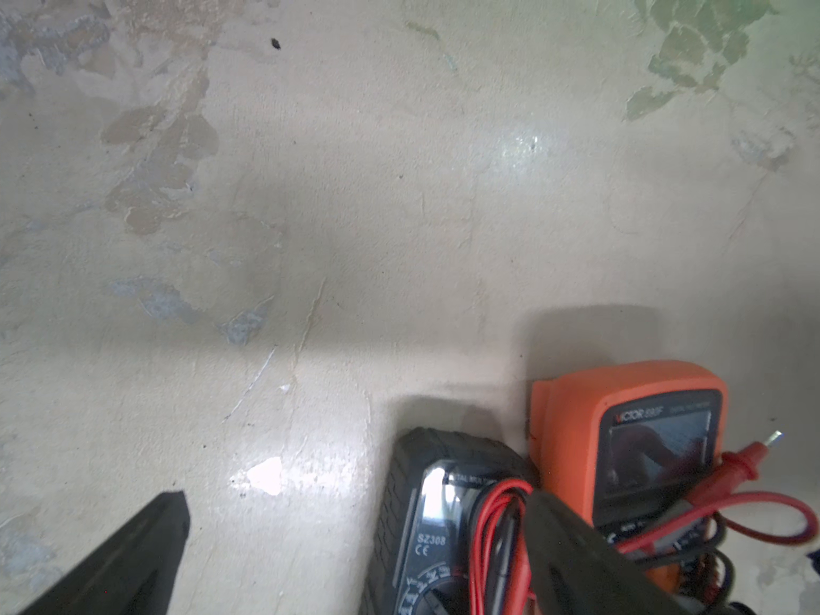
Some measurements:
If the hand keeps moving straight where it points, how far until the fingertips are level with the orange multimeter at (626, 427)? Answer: 5.1 centimetres along the approach axis.
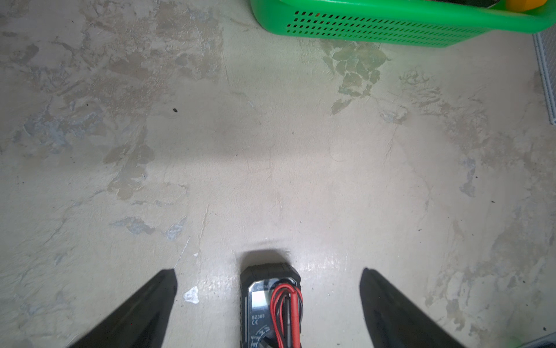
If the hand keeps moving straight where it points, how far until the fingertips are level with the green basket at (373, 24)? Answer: 19.2 centimetres along the approach axis.
